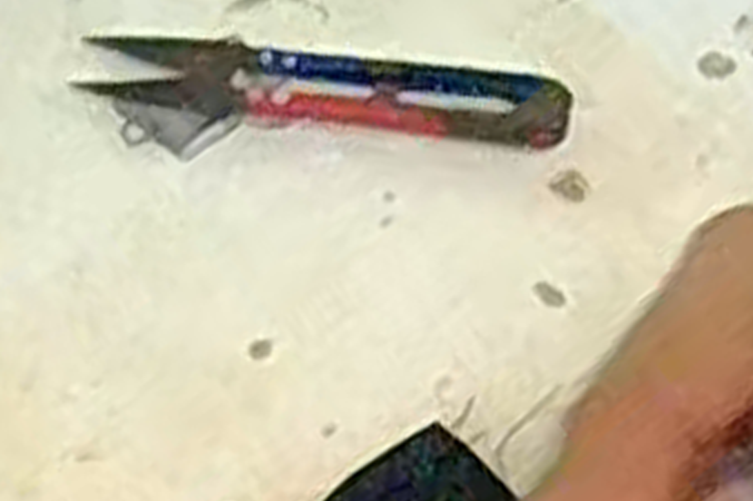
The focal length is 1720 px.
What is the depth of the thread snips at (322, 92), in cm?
41.7
